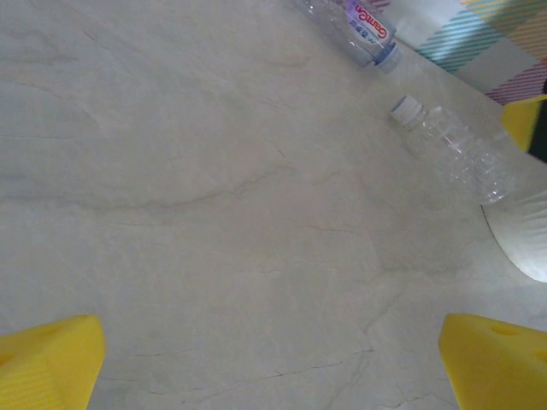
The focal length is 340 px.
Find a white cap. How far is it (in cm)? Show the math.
Position in the image: (407, 108)
Opposite edges: (398, 102), (414, 117)
Size in the image = √((414 - 398)² + (117 - 102)²) = 22 px
Real size ≈ 2.6 cm
Depth = focal length · real size / size in the image = 340 · 2.6 / 22 = 40.2 cm
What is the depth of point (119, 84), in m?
0.269
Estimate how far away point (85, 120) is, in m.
0.248
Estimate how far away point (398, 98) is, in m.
0.443
